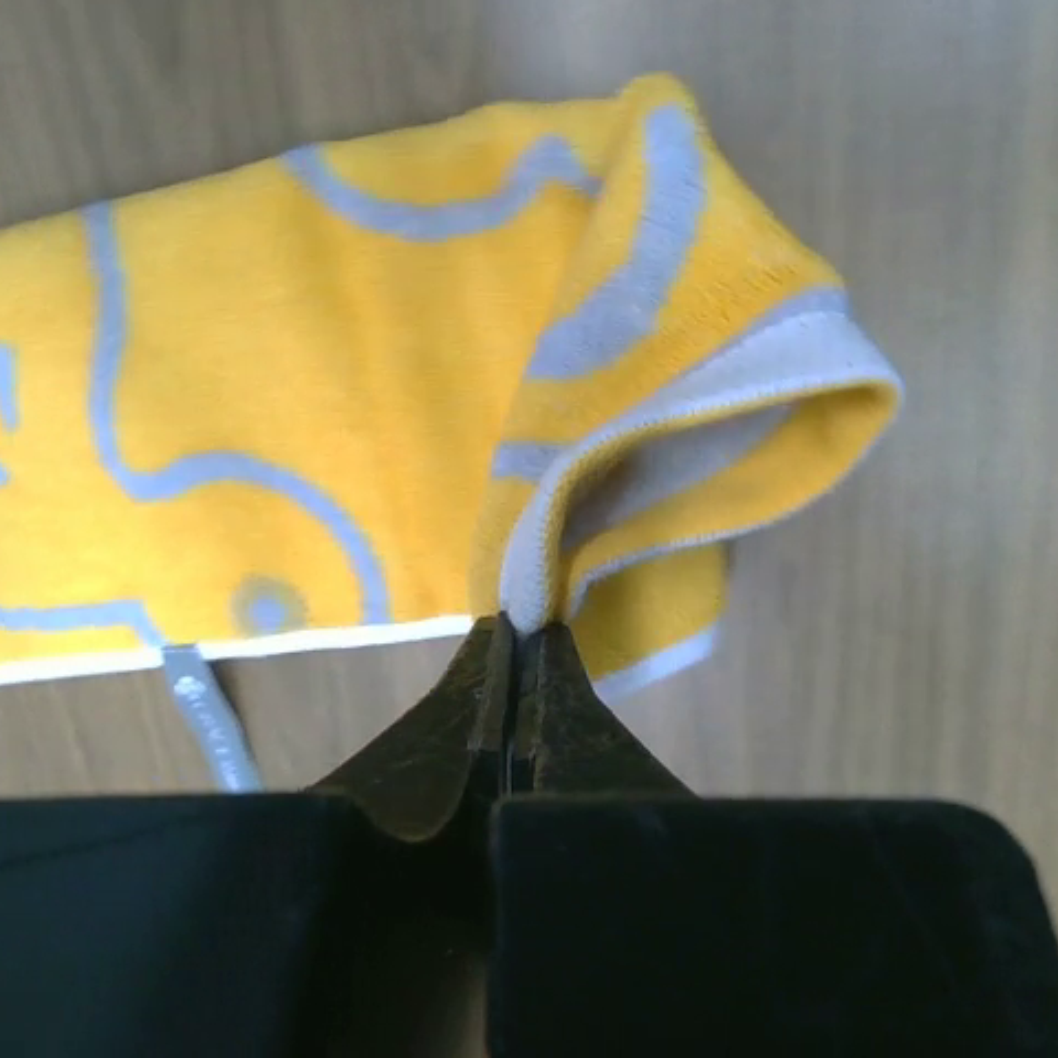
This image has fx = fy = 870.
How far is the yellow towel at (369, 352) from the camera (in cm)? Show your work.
Real span ≈ 12.7 cm
Edge pixels: (366, 139), (374, 639)
Span in the image = √((374 − 366)² + (639 − 139)²) = 500 px
Depth = focal length × real span / span in the image = 870 × 12.7 / 500 = 22.1 cm
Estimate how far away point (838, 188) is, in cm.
18.6
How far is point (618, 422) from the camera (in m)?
0.14
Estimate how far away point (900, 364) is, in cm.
19.5
